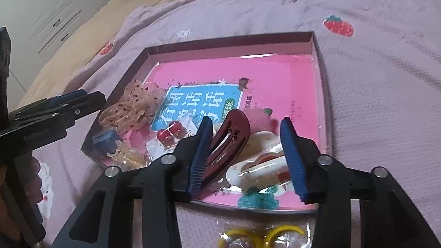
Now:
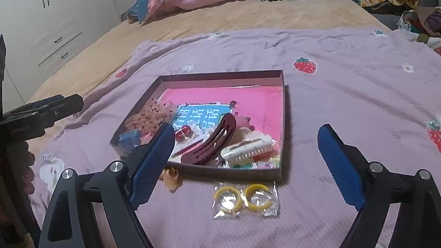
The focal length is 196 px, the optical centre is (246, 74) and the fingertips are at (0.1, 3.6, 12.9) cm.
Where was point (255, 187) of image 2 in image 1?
[283, 231]
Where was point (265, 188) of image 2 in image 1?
[298, 230]
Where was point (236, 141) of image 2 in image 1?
[251, 153]
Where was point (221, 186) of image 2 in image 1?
[229, 228]
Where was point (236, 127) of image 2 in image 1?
[250, 134]
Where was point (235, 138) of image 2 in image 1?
[249, 149]
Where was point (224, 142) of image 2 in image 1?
[233, 155]
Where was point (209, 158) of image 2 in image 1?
[210, 179]
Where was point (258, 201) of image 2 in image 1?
out of view
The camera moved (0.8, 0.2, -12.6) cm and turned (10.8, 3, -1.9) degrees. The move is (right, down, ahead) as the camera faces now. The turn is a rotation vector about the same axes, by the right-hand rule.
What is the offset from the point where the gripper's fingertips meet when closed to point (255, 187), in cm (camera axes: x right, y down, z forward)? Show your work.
Same point in image 1: (283, 231)
Lens distortion: too large to triangulate
Depth ≈ 22.1 cm
Right of the camera ≈ 1.3 cm
Down from the camera ≈ 14.6 cm
From the fingertips = (right, down, depth) - fingertips = (1.3, 14.6, 22.1) - (0.1, 3.6, 12.9) = (1.2, 11.0, 9.2) cm
Would the fingertips close on that exact spot? no
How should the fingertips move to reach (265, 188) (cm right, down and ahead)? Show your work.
Same point in image 1: (298, 230)
Lens distortion: too large to triangulate
Depth ≈ 21.9 cm
Right of the camera ≈ 2.4 cm
Down from the camera ≈ 14.6 cm
From the fingertips = (right, down, depth) - fingertips = (2.4, 14.6, 21.9) - (0.1, 3.6, 12.9) = (2.3, 11.0, 9.0) cm
Would the fingertips close on that exact spot? no
